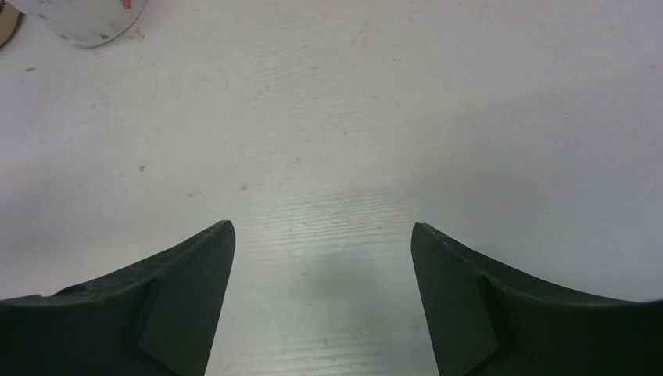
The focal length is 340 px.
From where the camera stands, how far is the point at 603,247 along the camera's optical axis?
0.177 m

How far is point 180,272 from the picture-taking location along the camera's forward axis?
0.096m

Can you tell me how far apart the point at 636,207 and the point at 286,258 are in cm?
19.8

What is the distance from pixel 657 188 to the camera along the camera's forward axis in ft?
0.578

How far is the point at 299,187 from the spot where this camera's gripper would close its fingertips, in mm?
83

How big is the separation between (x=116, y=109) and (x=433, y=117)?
10.28 inches

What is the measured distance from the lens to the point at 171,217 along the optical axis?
0.250 metres

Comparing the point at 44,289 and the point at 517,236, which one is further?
the point at 44,289

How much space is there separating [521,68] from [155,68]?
0.281 metres

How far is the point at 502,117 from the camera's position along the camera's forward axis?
0.205 m

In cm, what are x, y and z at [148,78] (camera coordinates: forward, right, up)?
(28.7, -15.4, 9.3)

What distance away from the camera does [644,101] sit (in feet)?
0.612

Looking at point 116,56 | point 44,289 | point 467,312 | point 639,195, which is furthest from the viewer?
point 116,56

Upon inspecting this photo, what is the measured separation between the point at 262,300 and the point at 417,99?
16.4 centimetres

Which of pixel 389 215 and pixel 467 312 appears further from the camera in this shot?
pixel 389 215

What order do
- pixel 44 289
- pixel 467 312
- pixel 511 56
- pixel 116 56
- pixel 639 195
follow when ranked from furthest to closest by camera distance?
pixel 116 56, pixel 44 289, pixel 511 56, pixel 639 195, pixel 467 312

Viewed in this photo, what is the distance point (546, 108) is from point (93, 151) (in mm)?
340

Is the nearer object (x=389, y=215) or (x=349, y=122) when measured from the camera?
(x=389, y=215)

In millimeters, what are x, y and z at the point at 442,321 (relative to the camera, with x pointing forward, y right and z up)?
(111, 37, -44)

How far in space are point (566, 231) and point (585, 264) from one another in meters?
0.019

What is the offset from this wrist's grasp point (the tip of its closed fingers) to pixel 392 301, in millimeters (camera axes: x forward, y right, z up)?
(49, 40, -49)

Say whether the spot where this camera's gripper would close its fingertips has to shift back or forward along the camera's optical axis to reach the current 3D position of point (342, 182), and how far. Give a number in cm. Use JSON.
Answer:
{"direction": "forward", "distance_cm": 7.3}

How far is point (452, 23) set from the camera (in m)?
0.226

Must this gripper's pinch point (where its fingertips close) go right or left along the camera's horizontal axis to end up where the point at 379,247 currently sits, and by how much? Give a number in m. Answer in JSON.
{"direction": "right", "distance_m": 0.034}

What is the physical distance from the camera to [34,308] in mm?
49

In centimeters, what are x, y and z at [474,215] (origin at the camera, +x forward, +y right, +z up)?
(19.7, 8.5, -1.6)

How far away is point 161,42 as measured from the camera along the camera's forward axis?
11.50 inches
